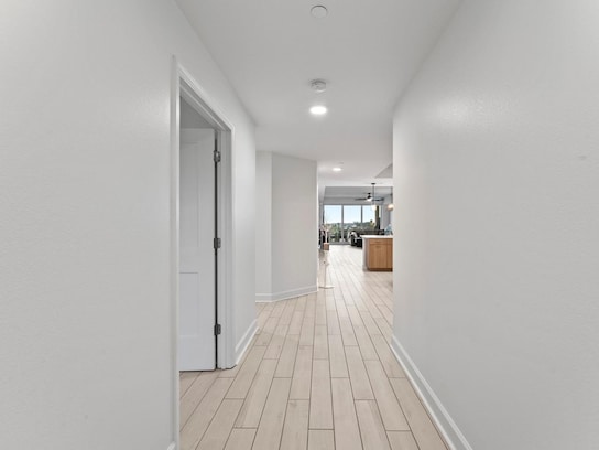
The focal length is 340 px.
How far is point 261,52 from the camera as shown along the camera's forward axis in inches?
89.2

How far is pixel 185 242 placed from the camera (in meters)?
2.90

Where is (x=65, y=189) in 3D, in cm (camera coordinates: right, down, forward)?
(-67, -10, 102)

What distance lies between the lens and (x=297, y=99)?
3134 millimetres

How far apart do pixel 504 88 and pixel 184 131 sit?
2.36 m

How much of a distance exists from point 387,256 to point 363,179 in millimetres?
2091

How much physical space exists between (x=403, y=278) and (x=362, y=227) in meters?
16.4

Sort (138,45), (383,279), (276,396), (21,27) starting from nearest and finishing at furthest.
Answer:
1. (21,27)
2. (138,45)
3. (276,396)
4. (383,279)

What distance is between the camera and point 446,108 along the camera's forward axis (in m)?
1.91

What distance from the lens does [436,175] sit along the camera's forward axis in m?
2.05

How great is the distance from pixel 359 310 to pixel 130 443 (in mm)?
3758

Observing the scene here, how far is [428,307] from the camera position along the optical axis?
222 centimetres

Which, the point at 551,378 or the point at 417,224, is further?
the point at 417,224

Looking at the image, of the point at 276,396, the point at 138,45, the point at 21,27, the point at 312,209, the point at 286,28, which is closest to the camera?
the point at 21,27

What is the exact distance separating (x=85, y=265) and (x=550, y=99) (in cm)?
154

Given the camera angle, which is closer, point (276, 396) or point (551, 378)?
point (551, 378)

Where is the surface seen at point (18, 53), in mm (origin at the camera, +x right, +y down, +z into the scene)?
(-681, -416, 867)

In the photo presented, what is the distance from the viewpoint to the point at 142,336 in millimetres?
1458

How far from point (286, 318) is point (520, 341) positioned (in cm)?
346

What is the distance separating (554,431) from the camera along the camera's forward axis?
39.6 inches

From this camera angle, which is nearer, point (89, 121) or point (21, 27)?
point (21, 27)

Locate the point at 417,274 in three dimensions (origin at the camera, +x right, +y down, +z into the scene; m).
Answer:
(0.87, 0.36, 2.46)

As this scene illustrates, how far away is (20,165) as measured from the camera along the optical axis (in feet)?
2.84
